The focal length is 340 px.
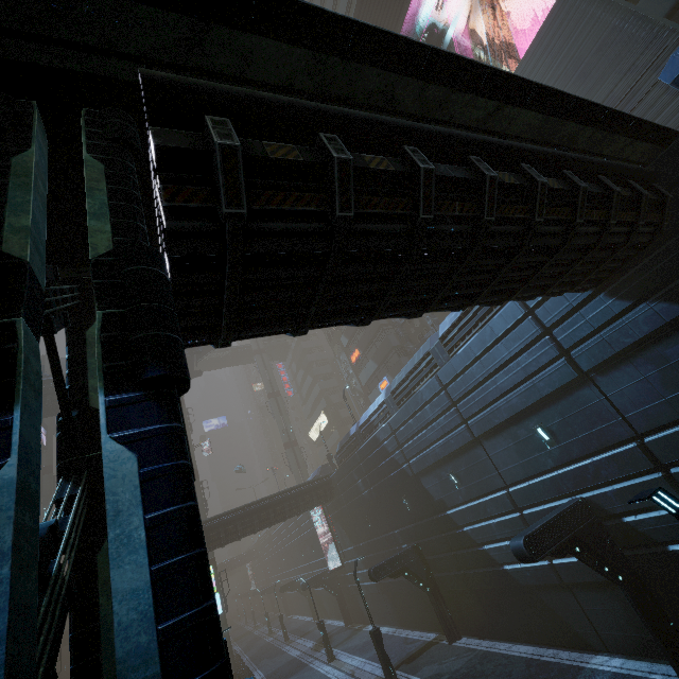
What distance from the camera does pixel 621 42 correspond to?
1775 cm

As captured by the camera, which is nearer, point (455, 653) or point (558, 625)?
point (558, 625)

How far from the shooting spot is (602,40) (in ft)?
60.4

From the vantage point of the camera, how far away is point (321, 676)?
22984 mm

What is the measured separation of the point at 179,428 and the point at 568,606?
1792 cm

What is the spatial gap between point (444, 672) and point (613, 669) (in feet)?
26.4

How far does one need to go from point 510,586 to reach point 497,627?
10.9 feet

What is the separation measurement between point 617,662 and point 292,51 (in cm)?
1925

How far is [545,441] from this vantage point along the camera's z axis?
13.1 metres

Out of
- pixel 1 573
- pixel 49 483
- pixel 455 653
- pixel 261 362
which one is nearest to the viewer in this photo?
pixel 1 573

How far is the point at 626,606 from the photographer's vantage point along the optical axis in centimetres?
1148

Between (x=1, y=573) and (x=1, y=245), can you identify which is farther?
(x=1, y=245)

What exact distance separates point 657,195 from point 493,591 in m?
17.8

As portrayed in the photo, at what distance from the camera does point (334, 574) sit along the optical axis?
3412cm

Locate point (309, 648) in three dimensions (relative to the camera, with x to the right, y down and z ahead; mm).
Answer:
(-2744, 28068, 30812)

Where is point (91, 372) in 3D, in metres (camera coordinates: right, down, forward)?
(-3.40, 0.46, 4.66)

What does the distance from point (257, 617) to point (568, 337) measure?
289 ft

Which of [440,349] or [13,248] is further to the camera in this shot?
[440,349]

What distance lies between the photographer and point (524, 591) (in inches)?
590

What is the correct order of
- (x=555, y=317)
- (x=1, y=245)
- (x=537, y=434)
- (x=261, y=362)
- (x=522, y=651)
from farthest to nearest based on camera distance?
(x=261, y=362)
(x=522, y=651)
(x=537, y=434)
(x=555, y=317)
(x=1, y=245)

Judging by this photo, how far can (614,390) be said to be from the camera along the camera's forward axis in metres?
10.9

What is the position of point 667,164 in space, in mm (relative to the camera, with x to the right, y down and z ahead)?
(8569, -4554, 8859)

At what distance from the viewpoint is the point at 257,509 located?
28203 mm
